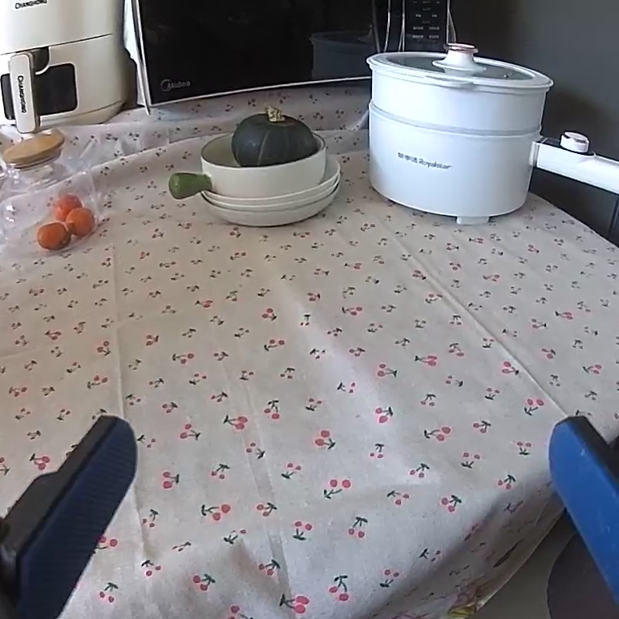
In real life, the bigger of the green squash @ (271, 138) and the microwave @ (240, 4) is the microwave.
For the microwave @ (240, 4) versus the green squash in the camera frame, the vertical direction is up.
The bowl @ (222, 174) sits, compared with the white electric pot @ (458, 145), to the left in the photo.
Moving the green squash over to the white electric pot @ (458, 145) requires a horizontal shift in the frame to the right.
In the frame, the white electric pot @ (458, 145) relative to the microwave @ (240, 4) is on the right.
The way the bowl @ (222, 174) must go, vertically in the frame, to land at the microwave @ (240, 4) is up.
